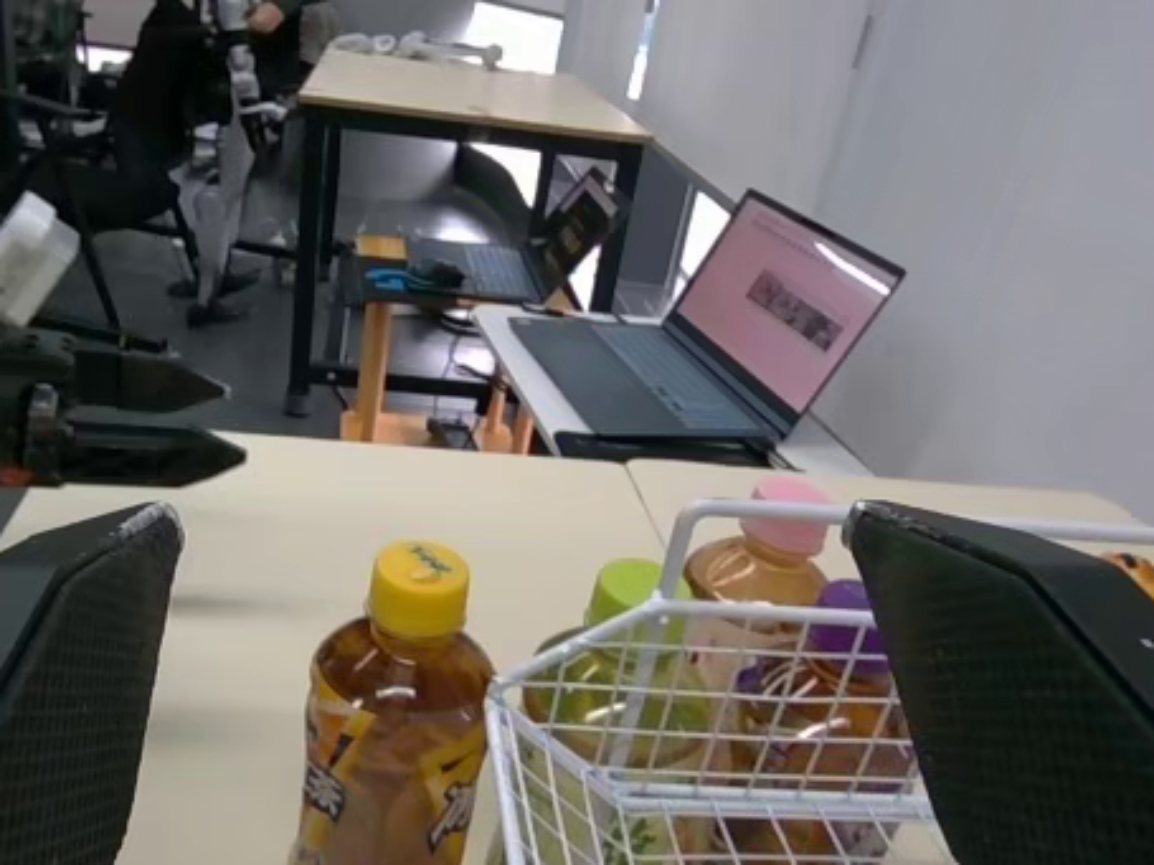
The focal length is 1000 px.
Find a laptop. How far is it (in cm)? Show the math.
Pixel: (782, 298)
Edges: (581, 416), (878, 257)
Span in pixels = sqrt((878 - 581)^2 + (416 - 257)^2) = 337 px
Physical span ≈ 36.1 cm
Distance = focal length * physical span / span in pixels = 1000 * 36.1 / 337 = 107.1 cm
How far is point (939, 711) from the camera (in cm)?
8.8
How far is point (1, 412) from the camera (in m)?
0.383
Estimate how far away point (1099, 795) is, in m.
0.067
